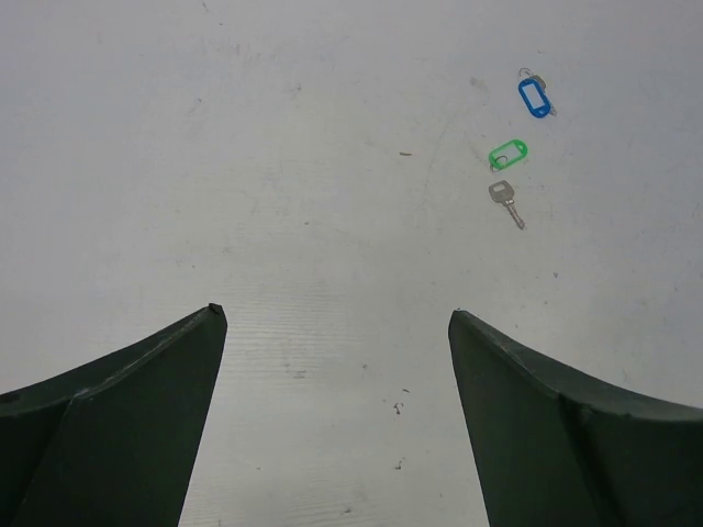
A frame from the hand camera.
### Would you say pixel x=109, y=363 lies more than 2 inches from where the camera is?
yes

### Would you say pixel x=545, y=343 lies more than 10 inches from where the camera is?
yes

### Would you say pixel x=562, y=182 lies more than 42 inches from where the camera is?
no

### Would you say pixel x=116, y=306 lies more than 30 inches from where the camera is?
no

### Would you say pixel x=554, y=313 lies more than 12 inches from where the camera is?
yes

